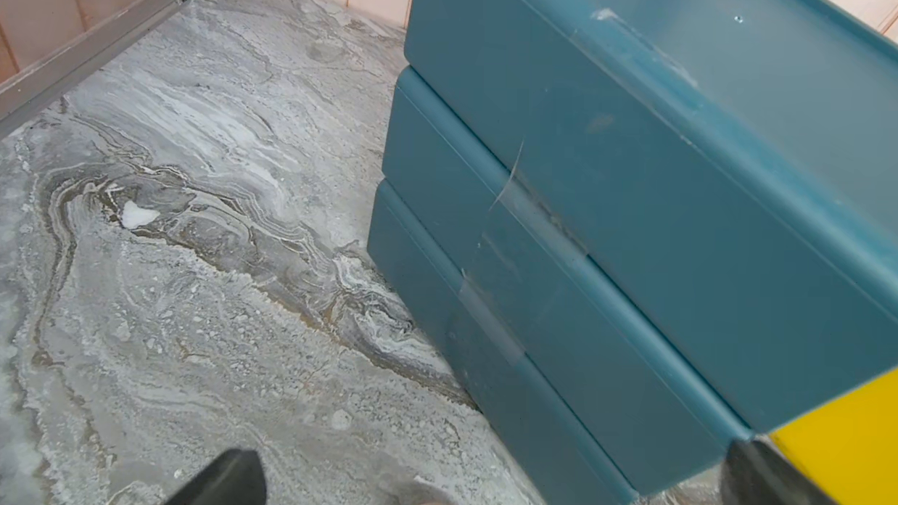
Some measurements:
For alignment with the drawer at (x=585, y=490), what lateral step should the arm take? right by 4.4 cm
4 cm forward along the gripper axis — would that still leave it short of the drawer at (x=585, y=490)? (yes/no) yes
In the eye-in-hand camera, how far vertically is the drawer at (x=585, y=490) from the gripper's approach line? down by 13.7 cm
